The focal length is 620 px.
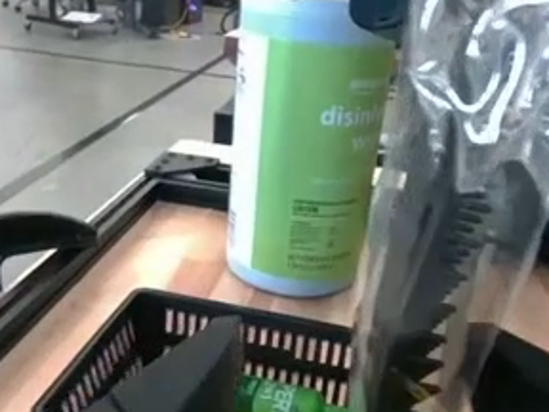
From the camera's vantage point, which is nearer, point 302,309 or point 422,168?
point 422,168

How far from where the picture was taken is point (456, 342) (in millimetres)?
86

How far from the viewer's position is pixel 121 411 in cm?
7.1

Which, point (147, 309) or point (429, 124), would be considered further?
point (147, 309)

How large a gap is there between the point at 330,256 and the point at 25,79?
4280mm

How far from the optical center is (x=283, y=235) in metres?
0.437

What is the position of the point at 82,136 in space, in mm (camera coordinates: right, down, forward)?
(-1000, -359, 3315)

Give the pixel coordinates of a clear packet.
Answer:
(487, 130)

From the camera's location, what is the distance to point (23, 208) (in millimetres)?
2492

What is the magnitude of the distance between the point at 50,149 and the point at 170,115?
880mm

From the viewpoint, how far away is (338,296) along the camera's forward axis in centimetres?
46.1

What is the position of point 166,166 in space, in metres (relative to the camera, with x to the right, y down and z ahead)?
(-0.105, -0.038, 0.620)

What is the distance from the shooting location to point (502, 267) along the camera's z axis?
0.082 m

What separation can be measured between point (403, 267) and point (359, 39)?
0.323 meters

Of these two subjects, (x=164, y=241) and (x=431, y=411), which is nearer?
(x=431, y=411)

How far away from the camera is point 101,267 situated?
475 millimetres

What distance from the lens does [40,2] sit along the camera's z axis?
5.536 metres

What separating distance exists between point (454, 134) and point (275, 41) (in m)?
0.327
